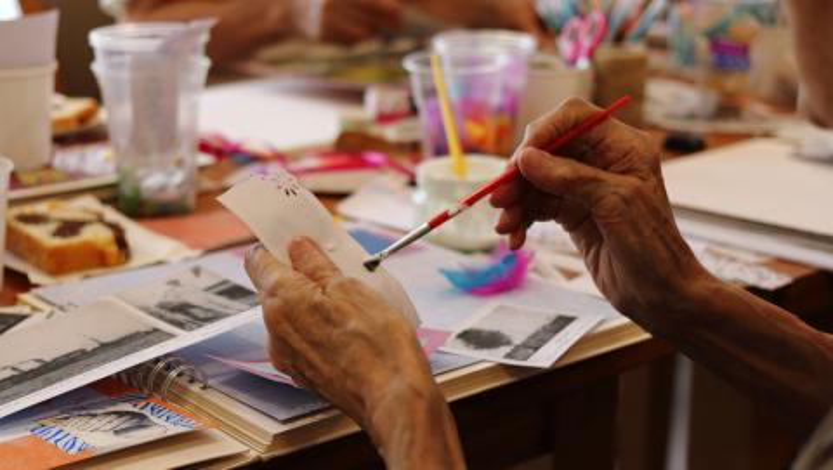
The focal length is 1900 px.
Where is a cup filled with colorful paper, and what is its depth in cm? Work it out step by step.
Location: (465, 101)
Opposite edges: (417, 52), (511, 150)
Span in pixels = sqrt((511 - 417)^2 + (150 - 52)^2) = 136 px
Actual span ≈ 11.4 cm
Distance from the camera = focal length * actual span / span in pixels = 1900 * 11.4 / 136 = 159.3 cm
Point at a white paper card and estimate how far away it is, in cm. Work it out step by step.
Location: (311, 221)
Opposite edges: (236, 184), (417, 316)
Span in pixels = sqrt((417 - 236)^2 + (316 - 184)^2) = 224 px
Actual span ≈ 13.3 cm
Distance from the camera = focal length * actual span / span in pixels = 1900 * 13.3 / 224 = 112.8 cm
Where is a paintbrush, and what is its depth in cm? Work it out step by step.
Location: (490, 186)
Opposite edges: (365, 266), (629, 96)
Span in pixels = sqrt((629 - 365)^2 + (266 - 96)^2) = 314 px
Actual span ≈ 19.4 cm
Distance from the camera = focal length * actual span / span in pixels = 1900 * 19.4 / 314 = 117.4 cm
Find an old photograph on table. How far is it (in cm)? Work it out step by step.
Location: (519, 335)
Opposite edges: (445, 344), (603, 318)
Span in pixels = sqrt((603 - 445)^2 + (344 - 318)^2) = 160 px
Actual span ≈ 10.2 cm
Distance from the camera = focal length * actual span / span in pixels = 1900 * 10.2 / 160 = 121.1 cm
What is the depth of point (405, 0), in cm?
201.0
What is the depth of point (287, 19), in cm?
196.3
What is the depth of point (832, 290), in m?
1.376
